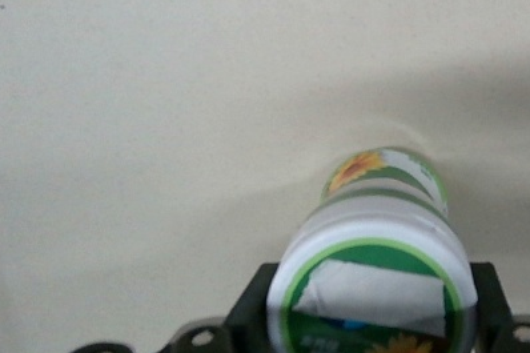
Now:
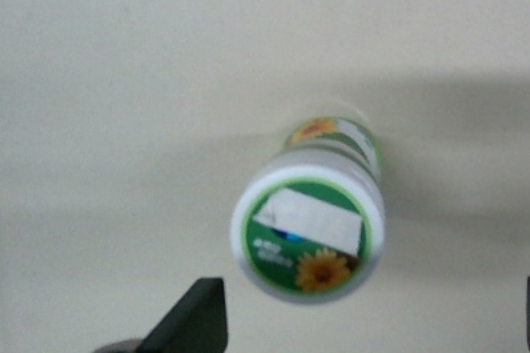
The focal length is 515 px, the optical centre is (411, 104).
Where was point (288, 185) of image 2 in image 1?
[332, 255]
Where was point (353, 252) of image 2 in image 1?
[439, 331]
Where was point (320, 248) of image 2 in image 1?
[393, 334]
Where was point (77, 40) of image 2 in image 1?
[72, 111]
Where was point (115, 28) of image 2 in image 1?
[110, 89]
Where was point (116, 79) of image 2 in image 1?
[122, 147]
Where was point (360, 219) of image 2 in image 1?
[440, 283]
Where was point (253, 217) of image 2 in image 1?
[294, 309]
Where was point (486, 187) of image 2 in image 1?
out of view
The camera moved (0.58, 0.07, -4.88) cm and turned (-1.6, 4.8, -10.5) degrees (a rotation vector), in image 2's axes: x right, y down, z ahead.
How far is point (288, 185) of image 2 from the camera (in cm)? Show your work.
In image 1: (332, 255)
Lens distortion: small
Without the rotation = (332, 255) rotated by (1.6, -4.8, 10.5) degrees = (263, 221)
Shift in y = 221 - 185 = 36 px
Pixels from centre = 221 - 104 = 117 px
Depth = (focal length * move down - pixels from centre * move ahead) / shift = (515 * 0.07 - 117 * (-4.88)) / 36 = (36.05 - (-570.96)) / 36 = 607.01 / 36 = 16.9 cm
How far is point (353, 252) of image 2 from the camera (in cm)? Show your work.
In image 1: (439, 331)
Lens distortion: small
Without the rotation = (439, 331) rotated by (1.6, -4.8, 10.5) degrees = (356, 312)
Shift in y = 312 - 252 = 60 px
Pixels from centre = 312 - 104 = 208 px
Depth = (focal length * move down - pixels from centre * move ahead) / shift = (515 * 0.07 - 208 * (-4.88)) / 60 = (36.05 - (-1015.04)) / 60 = 1051.09 / 60 = 17.5 cm
